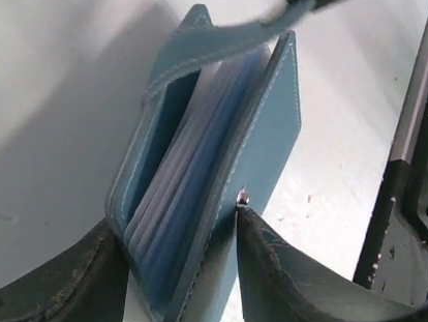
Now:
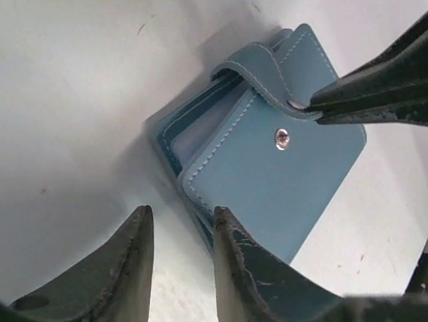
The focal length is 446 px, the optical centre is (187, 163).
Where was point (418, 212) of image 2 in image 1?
[374, 121]
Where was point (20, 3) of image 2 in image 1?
out of view
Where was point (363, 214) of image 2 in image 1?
[302, 150]
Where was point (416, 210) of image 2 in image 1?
[371, 120]
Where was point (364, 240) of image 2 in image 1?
[309, 178]
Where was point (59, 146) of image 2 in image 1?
out of view
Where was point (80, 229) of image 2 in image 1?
out of view
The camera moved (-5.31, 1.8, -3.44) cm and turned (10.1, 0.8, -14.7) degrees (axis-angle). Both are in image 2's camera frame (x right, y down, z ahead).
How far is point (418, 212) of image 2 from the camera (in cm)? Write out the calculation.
In image 1: (374, 121)
Lens distortion: small
Corrected for the turn = (374, 121) rotated by (-10.1, -0.8, 14.7) degrees = (363, 247)
Parallax in x = 363 - 418 = -55 px
Pixels from centre = 363 - 187 = 176 px
Depth = (focal length · move right - pixels from centre · move ahead) / parallax = (446 · (-5.31) - 176 · (-3.44)) / (-55) = (-2368.26 - (-605.44)) / (-55) = -1762.82 / (-55) = 32.1 cm
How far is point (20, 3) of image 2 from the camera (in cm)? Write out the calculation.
In image 1: out of view, so can't triangulate
Depth by eye ≈ 13.4 cm
